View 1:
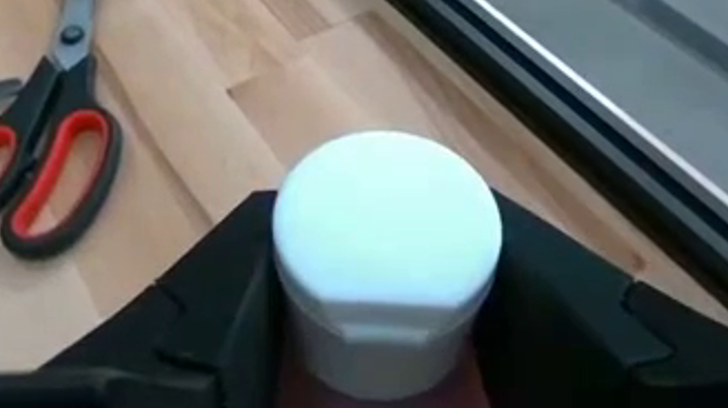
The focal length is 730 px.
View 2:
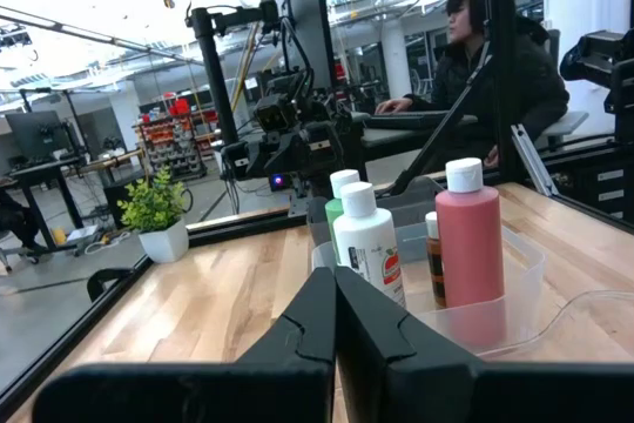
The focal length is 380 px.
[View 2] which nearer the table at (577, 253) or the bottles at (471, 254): The bottles.
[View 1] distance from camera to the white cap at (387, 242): 9 centimetres.
